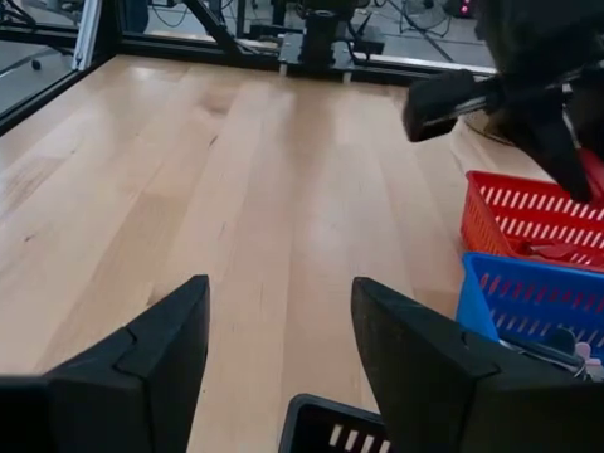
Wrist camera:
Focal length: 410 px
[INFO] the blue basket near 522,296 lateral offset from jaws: right: 166 mm
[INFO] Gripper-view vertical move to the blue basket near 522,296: down
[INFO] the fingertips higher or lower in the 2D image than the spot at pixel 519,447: higher
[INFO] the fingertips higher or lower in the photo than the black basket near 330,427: higher
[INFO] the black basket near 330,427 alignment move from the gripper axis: right: 25 mm, down: 84 mm
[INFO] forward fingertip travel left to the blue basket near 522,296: 129 mm
